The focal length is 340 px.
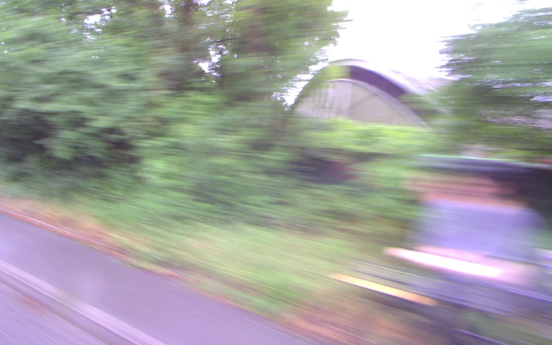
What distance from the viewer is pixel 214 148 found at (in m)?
6.20

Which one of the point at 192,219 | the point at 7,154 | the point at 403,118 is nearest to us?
the point at 192,219

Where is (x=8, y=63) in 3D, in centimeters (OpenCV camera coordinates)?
(-431, -168, 563)

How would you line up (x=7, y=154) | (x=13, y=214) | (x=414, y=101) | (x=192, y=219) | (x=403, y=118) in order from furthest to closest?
(x=403, y=118), (x=7, y=154), (x=13, y=214), (x=414, y=101), (x=192, y=219)

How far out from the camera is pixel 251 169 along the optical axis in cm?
597

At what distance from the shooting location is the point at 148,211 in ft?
17.8

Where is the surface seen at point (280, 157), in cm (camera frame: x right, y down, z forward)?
(9, -26, 611)

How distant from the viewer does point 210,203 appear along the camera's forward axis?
18.0 ft

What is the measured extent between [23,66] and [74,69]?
80cm

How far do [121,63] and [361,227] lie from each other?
5.77 meters

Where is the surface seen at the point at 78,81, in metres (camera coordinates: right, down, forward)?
(-3.74, -1.66, 6.62)

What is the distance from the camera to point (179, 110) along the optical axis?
8010 millimetres

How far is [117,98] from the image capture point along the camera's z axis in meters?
7.93

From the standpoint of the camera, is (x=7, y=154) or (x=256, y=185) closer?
(x=256, y=185)

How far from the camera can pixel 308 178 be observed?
6.77 metres

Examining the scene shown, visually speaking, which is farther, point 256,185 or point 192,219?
point 256,185

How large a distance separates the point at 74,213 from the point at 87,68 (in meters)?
2.66

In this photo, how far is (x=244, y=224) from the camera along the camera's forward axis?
554 cm

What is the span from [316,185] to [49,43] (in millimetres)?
5833

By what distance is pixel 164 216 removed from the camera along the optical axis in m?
5.13

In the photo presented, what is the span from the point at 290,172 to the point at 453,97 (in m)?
3.80

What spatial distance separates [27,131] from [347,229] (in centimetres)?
851

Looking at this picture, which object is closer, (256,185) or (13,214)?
(256,185)
